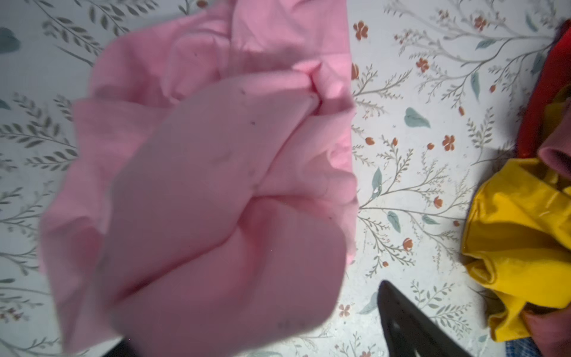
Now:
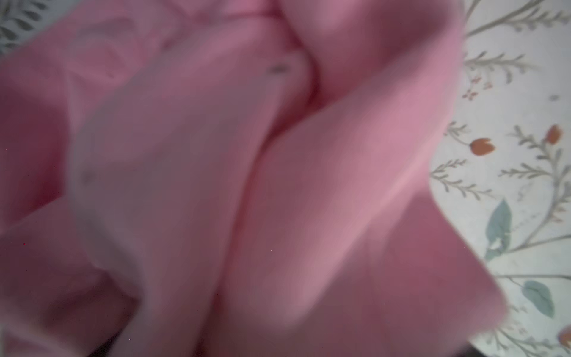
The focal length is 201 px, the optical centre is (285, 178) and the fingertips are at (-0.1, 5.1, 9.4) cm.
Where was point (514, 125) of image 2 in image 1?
[381, 134]
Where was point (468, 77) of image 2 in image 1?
[364, 110]
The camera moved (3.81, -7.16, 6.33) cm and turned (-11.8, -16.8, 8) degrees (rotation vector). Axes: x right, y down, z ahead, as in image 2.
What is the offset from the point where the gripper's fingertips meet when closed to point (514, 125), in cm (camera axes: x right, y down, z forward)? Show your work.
In image 1: (381, 134)
Lens distortion: small
Corrected for the turn = (381, 134) rotated by (11.8, 16.8, -8) degrees = (469, 49)
Shift in y = 49 - 125 = -76 px
Pixels from centre = 49 - 178 = -129 px
Depth = (focal length * move down - pixels from centre * move ahead) / shift = (201 * (-7.16) - (-129) * 6.33) / (-76) = (-1439.16 - (-816.57)) / (-76) = -622.59 / (-76) = 8.2 cm
Right of the camera ~ 9.4 cm
Down from the camera ~ -2.0 cm
From the fingertips = (right, down, depth) - fingertips = (9.4, -2.0, 8.2) - (-0.1, 5.1, 9.4) = (9.5, -7.1, -1.2) cm
If I closed now, would that point be between the fingertips? no
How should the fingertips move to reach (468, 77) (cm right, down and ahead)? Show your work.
In image 1: (364, 110)
Lens distortion: small, but non-square pixels can throw off triangulation
Depth by eye ~ 8.5 cm
Right of the camera ~ 7.8 cm
Down from the camera ~ -4.0 cm
From the fingertips = (right, down, depth) - fingertips = (7.8, -4.0, 8.5) - (-0.1, 5.1, 9.4) = (7.9, -9.1, -0.9) cm
If I closed now, would that point be between the fingertips? no
